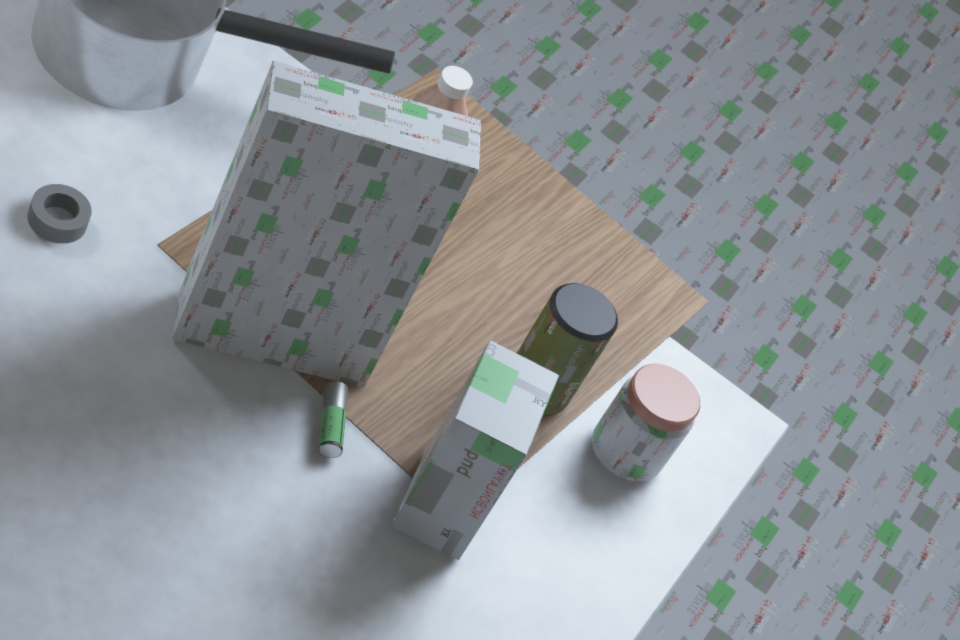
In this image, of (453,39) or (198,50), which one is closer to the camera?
(198,50)

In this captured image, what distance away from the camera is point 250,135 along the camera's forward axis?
1.769m

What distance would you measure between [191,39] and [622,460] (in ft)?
1.830

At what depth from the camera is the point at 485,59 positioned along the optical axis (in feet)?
11.973

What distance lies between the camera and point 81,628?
1717 millimetres

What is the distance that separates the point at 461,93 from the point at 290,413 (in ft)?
1.132

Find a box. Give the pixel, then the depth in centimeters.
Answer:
(325,224), 181.1 centimeters

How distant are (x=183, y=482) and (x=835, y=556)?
160.7 centimetres

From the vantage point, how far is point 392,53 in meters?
2.077

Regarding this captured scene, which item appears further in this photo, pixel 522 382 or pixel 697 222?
pixel 697 222

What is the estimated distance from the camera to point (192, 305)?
189.2 cm

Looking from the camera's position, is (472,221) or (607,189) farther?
(607,189)

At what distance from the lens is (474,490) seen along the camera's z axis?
182.1cm

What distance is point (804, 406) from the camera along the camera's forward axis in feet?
11.172

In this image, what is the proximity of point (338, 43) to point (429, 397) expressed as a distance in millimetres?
353

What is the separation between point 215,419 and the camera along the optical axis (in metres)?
1.892

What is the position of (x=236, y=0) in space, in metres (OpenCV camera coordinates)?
(-0.391, -0.513, 3.521)

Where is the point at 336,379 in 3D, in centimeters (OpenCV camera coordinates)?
(-12.8, 5.3, 196.2)
